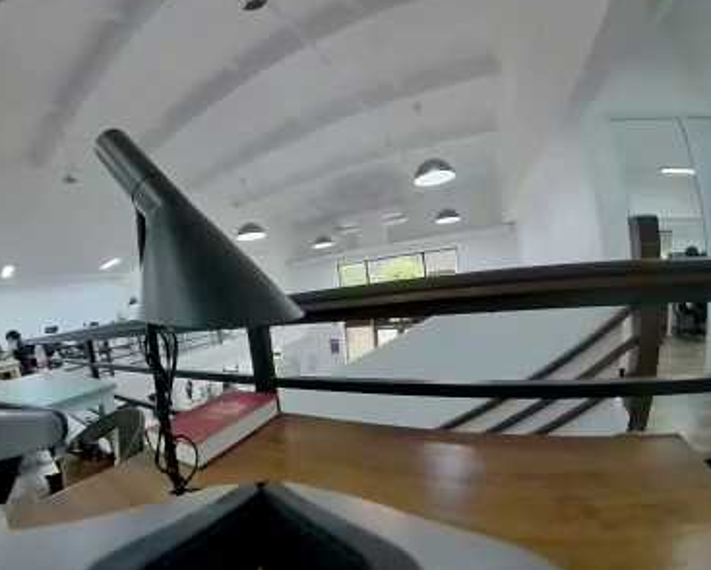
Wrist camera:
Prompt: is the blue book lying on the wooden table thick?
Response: the book on the table is thick, but its cover is red rather than blue.

Prompt: i need the depth for the surface at <171, 456>
Response: About 10.1 inches.

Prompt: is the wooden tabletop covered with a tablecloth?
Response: no, the wooden tabletop is bare.

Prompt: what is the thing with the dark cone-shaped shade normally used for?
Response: lighting up a desk or table

Prompt: Of the surface at <278, 247> and the lamp at <188, 278>, is the latter farther from the camera?
Response: No.

Prompt: Identify whichever of the surface at <291, 103> and the surface at <303, 433> lies farther from the camera.
Response: The surface at <291, 103>.

